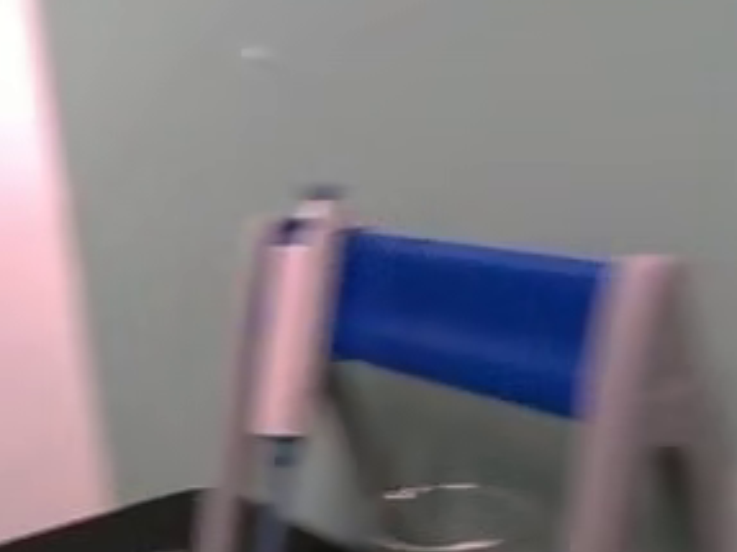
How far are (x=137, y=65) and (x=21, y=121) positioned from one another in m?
0.209

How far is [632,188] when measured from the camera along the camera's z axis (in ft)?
1.671

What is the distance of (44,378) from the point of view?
1.116 metres

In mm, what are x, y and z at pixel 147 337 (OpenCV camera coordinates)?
(-211, 62, 1007)

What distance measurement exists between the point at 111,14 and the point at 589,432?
2.227 ft

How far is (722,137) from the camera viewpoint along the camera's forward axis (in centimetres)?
46.2

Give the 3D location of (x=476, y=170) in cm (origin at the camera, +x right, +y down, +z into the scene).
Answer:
(6.4, -6.0, 59.9)

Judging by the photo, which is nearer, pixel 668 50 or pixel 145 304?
pixel 668 50

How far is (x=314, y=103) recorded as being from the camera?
2.360 feet

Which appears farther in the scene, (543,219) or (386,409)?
(386,409)

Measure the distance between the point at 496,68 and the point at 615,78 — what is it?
84 mm

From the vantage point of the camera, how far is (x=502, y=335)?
46.0 cm

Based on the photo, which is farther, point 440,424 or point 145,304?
point 145,304

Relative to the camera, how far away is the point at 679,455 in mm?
424

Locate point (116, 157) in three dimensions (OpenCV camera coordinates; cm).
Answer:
(-22.8, -10.6, 98.3)

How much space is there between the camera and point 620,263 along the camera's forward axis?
408 mm

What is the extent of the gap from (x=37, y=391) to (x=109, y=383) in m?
0.077

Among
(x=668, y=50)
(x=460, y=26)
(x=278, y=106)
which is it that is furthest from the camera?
(x=278, y=106)

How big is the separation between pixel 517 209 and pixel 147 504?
17.89 inches

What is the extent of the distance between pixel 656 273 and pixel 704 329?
0.108 meters

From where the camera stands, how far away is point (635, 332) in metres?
0.392

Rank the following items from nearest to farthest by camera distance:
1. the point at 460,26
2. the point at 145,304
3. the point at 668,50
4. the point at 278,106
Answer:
the point at 668,50
the point at 460,26
the point at 278,106
the point at 145,304

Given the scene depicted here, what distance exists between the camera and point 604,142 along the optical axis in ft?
1.705
